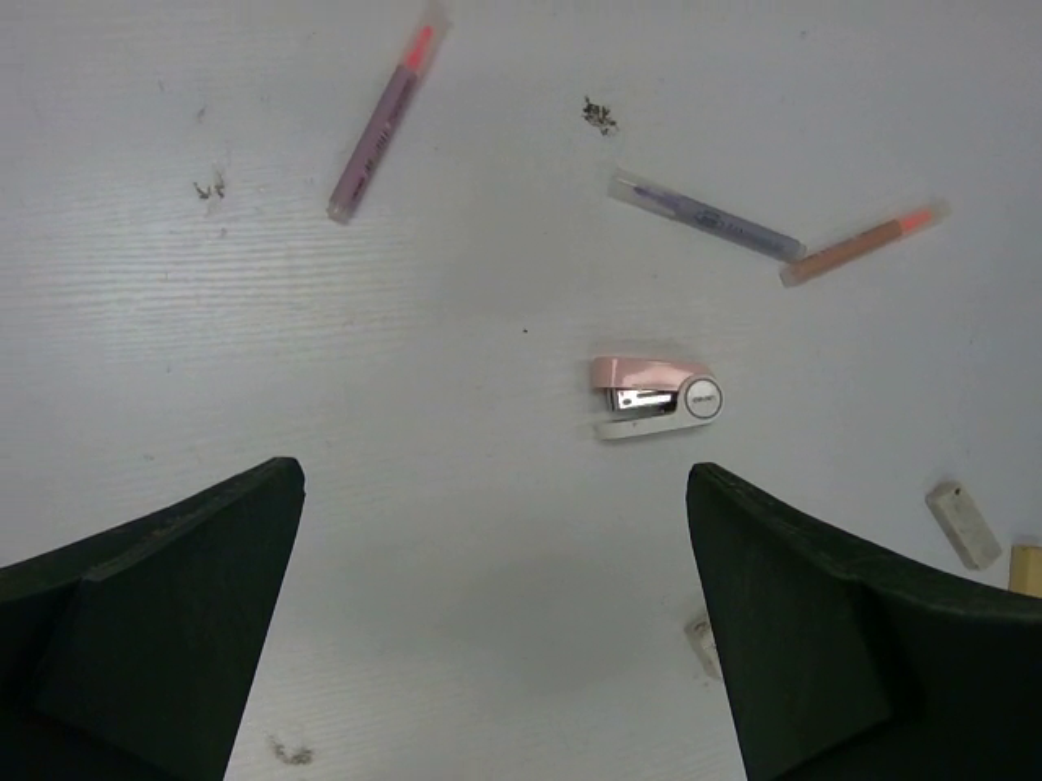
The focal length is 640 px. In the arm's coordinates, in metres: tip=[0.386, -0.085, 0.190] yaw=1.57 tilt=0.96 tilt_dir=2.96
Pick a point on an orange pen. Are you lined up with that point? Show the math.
Orange pen: at (884, 235)
Where the gripper would land if it went straight down: (418, 453)
Gap right in the image ≈ 0.270 m
Gap up in the image ≈ 0.127 m
Image right, in the arm's axes = (cos(yaw), sin(yaw)) = (cos(1.57), sin(1.57)) = (0.001, 1.000)
Image up, in the arm's axes = (-sin(yaw), cos(yaw)) = (-1.000, 0.001)
Move = gap right · image right + gap up · image up = 0.270 · (0.001, 1.000) + 0.127 · (-1.000, 0.001) = (-0.127, 0.270) m
Goal = tip + move = (0.386, -0.085) + (-0.127, 0.270) = (0.259, 0.185) m
Length of the move = √((-0.127)² + 0.270²) = 0.298 m
Lined up (within 0.02 m)? 0.298 ≥ 0.02, so no
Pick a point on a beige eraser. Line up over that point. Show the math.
Beige eraser: at (950, 503)
Where the gripper would land if it went straight down: (418, 453)
Gap right in the image ≈ 0.312 m
Gap up in the image ≈ -0.032 m
Image right, in the arm's axes = (cos(yaw), sin(yaw)) = (cos(1.57), sin(1.57)) = (0.001, 1.000)
Image up, in the arm's axes = (-sin(yaw), cos(yaw)) = (-1.000, 0.001)
Move = gap right · image right + gap up · image up = 0.312 · (0.001, 1.000) + (-0.032) · (-1.000, 0.001) = (0.032, 0.312) m
Goal = tip + move = (0.386, -0.085) + (0.032, 0.312) = (0.418, 0.227) m
Length of the move = √(0.032² + 0.312²) = 0.314 m
Lined up before the move (within 0.02 m)? 0.314 ≥ 0.02, so no
